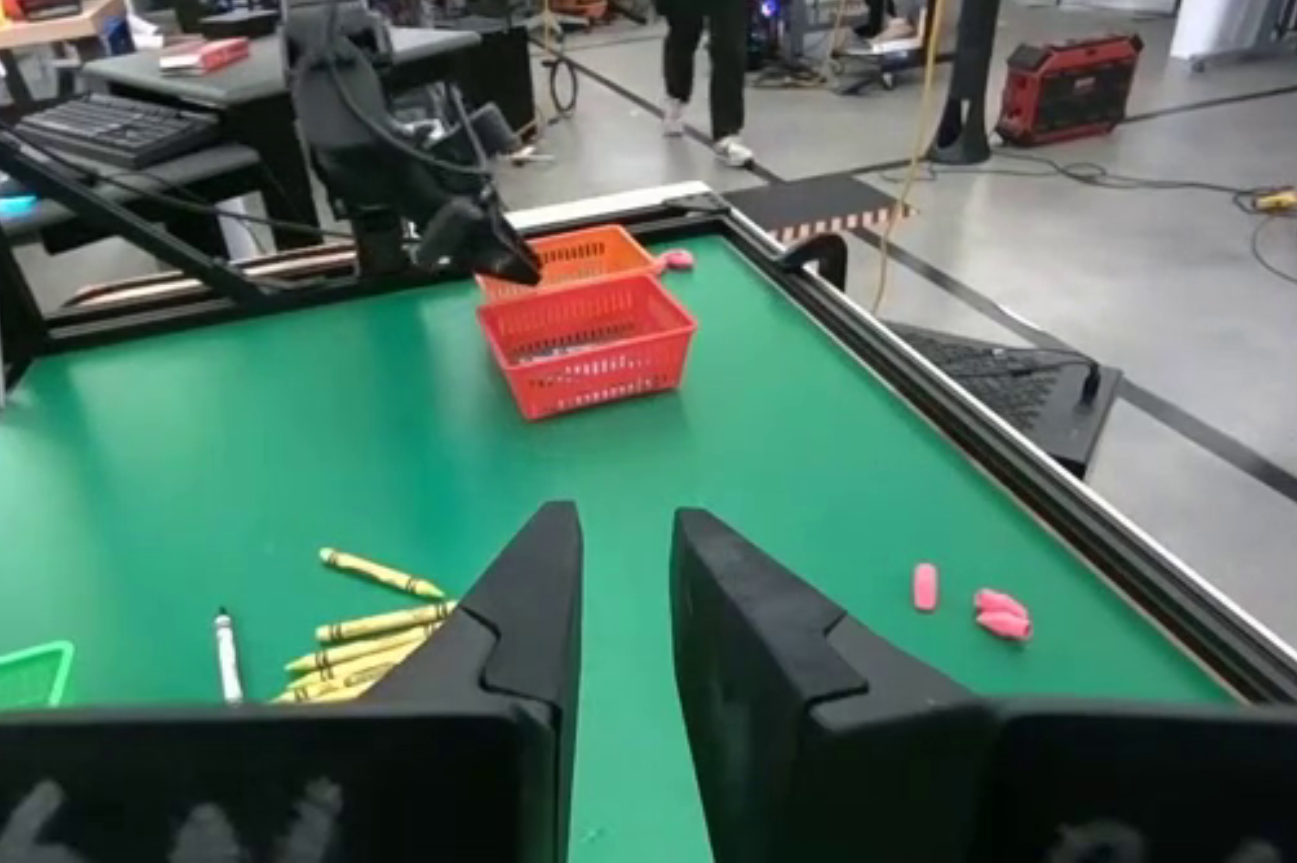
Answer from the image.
**Tapping the yellow crayon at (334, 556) on its left edge sends it which way, away from the centre or toward the centre of the image?**
toward the centre

**Would the centre of the photo get closer to the yellow crayon if the yellow crayon were nudged slightly rightward?**
yes

